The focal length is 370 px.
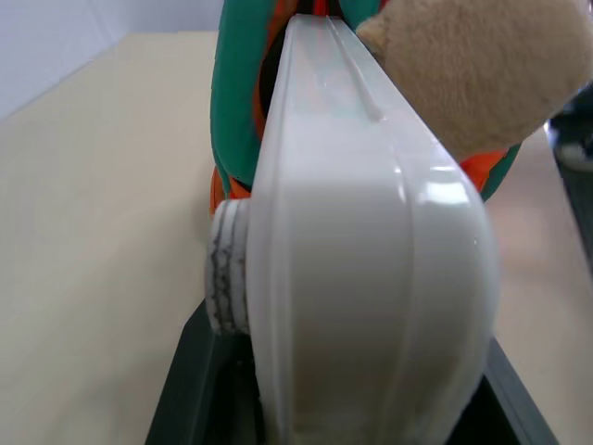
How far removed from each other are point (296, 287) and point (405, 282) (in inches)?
0.62

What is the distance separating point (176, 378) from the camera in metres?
0.061

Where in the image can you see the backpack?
[241, 111]

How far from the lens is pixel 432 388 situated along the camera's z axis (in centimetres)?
5.6

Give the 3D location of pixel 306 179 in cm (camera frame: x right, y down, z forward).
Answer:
(0.1, -0.7, 5.6)

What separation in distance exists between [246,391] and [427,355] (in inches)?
1.15

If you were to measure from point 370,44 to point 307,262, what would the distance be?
84mm

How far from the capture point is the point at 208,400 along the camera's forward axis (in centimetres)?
5.7

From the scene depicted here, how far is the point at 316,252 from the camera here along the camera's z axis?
0.175 ft

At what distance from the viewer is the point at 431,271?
53 mm

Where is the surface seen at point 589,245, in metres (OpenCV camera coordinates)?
(0.239, 0.017, 0.293)

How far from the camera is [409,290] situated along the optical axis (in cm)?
5.3

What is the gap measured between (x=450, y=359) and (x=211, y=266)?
0.039m

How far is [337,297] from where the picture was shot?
0.174ft

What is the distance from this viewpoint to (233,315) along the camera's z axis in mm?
58
